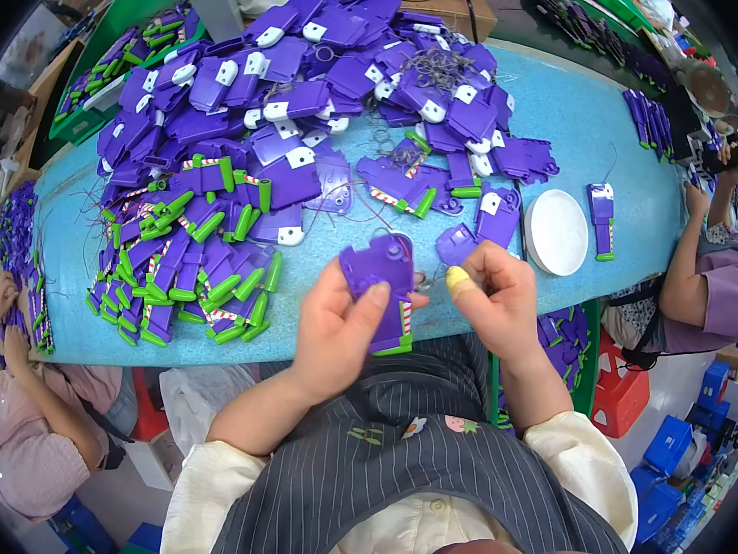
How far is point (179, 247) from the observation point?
24.4 cm

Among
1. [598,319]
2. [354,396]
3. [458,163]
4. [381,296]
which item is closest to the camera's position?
[381,296]

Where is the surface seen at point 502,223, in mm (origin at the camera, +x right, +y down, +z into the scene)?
(158, -64, 306)

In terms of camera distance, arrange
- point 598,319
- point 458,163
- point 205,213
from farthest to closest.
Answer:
point 598,319 → point 458,163 → point 205,213

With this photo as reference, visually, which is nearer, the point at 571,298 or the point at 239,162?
the point at 239,162

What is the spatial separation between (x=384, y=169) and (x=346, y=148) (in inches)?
2.07

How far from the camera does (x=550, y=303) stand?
1.064ft

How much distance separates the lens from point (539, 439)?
0.250 meters

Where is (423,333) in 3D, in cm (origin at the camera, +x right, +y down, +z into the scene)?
(6.2, 6.4, 31.5)

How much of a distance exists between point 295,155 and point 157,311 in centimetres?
23.3

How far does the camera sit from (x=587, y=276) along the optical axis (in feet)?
1.074

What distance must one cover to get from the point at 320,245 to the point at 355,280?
0.350 ft

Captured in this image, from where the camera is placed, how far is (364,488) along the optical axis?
0.547ft

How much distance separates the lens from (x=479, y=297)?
0.664 feet

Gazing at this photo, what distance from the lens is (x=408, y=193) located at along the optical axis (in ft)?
0.956

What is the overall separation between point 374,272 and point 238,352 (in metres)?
0.203

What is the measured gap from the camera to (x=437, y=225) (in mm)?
312

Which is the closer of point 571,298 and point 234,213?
point 234,213

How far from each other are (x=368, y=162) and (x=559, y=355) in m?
0.660

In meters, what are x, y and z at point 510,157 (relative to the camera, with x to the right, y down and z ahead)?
(0.171, -0.144, 0.289)

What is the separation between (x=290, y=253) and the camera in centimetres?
30.3

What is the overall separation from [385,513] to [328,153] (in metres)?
0.356

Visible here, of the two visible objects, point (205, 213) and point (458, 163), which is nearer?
point (205, 213)
